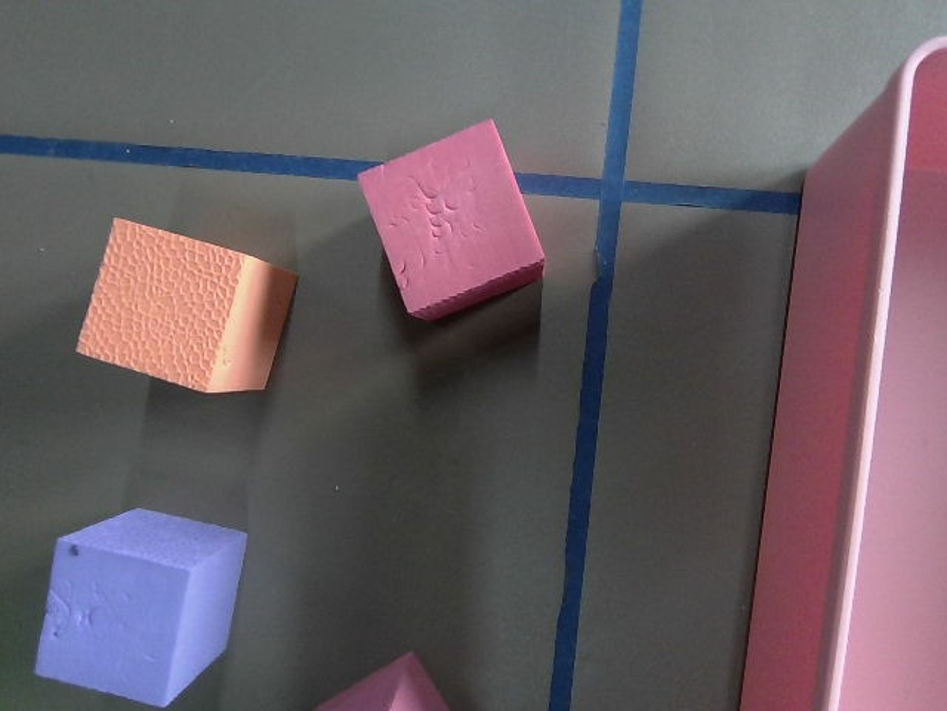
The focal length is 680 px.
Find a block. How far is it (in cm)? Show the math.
Position in the image: (142, 584)
Endpoints: (48, 588), (230, 622)
Apparent span = √((230 - 48)² + (622 - 588)²) = 185 px
Physical span ≈ 8.2 cm
Depth = focal length · physical span / apparent span = 680 · 8.2 / 185 = 30.1 cm
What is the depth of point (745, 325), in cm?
32.3
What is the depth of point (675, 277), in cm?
32.5
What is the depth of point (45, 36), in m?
0.354
